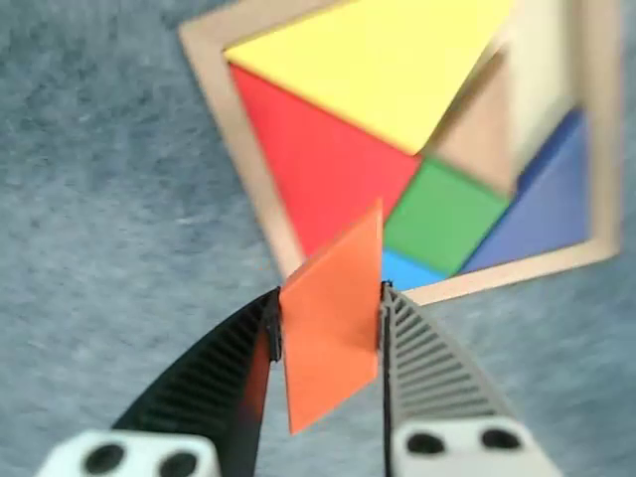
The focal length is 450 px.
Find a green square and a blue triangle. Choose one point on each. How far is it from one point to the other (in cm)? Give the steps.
Green square: at (444, 213), depth ≈ 15.8 cm
Blue triangle: at (547, 216), depth ≈ 16.2 cm
Difference across the image ≈ 3.8 cm
Depth difference = 16.2 - 15.8 = 0.4 cm
Straight-line distance = √(difference across the image² + depth difference²) = √(3.8² + 0.4²) = 3.8 cm
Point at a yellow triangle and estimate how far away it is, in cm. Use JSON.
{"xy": [383, 64], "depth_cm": 13.6}
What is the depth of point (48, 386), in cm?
22.6
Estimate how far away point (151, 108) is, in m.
0.16
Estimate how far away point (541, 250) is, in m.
0.17
